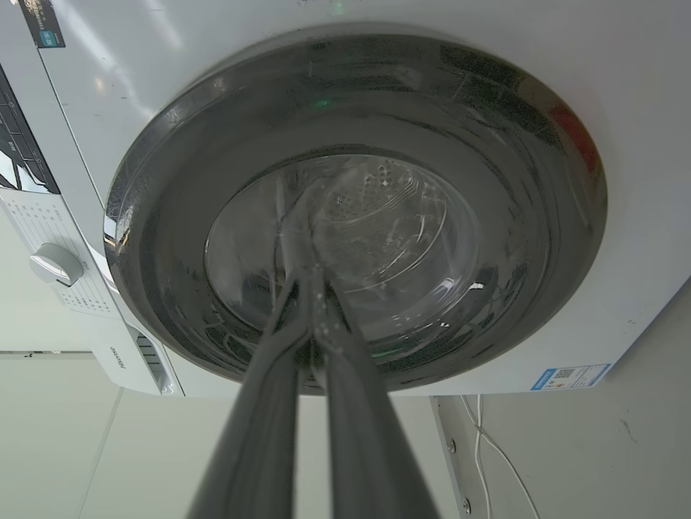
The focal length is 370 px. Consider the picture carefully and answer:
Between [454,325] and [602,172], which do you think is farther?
[454,325]

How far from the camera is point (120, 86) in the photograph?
0.27 metres

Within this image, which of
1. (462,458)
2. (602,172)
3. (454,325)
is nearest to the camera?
(602,172)

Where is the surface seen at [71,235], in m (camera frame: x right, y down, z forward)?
(-0.299, -0.027, 0.371)

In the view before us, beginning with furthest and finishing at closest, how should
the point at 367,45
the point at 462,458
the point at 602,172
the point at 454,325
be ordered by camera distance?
the point at 462,458 > the point at 454,325 > the point at 602,172 > the point at 367,45

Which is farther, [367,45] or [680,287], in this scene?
[680,287]

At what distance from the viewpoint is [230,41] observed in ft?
0.86

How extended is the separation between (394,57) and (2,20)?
0.978 feet

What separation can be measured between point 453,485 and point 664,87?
1365 millimetres

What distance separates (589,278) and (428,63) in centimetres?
37.3

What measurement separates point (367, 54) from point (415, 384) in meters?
0.45

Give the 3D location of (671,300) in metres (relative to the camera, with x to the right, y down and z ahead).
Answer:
(0.464, 0.058, 0.562)

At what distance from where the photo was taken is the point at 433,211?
1.299ft

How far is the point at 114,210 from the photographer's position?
0.30m

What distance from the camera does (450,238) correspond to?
41.4cm

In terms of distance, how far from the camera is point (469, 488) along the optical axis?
49.60 inches

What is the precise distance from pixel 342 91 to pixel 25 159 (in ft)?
1.01

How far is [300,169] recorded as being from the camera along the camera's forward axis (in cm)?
34.6

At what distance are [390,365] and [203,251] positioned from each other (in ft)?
1.01

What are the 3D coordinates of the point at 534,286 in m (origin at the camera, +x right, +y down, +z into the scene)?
(0.201, 0.028, 0.417)

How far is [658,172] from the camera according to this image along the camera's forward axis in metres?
0.40

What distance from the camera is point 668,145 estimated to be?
378 mm

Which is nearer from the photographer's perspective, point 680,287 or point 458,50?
point 458,50
